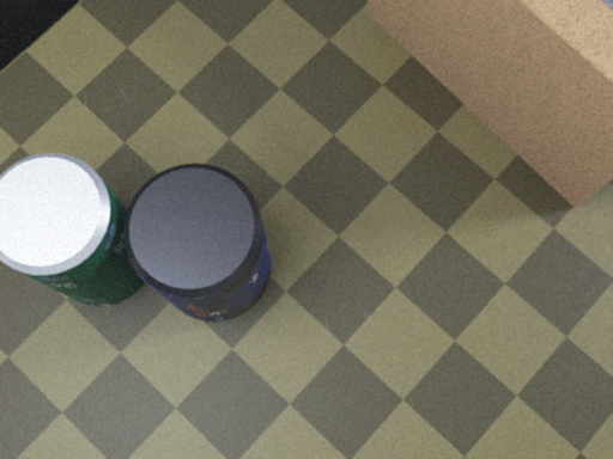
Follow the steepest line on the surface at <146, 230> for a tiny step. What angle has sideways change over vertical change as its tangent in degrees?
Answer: 90 deg
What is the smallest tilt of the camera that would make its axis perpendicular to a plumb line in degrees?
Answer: 76 deg
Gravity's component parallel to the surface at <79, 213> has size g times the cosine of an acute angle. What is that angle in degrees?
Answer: 90 deg
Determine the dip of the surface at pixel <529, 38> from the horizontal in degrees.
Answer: 90 deg
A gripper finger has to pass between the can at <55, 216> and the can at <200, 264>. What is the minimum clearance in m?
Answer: 0.005 meters
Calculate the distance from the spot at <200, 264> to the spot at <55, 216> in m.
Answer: 0.078 meters
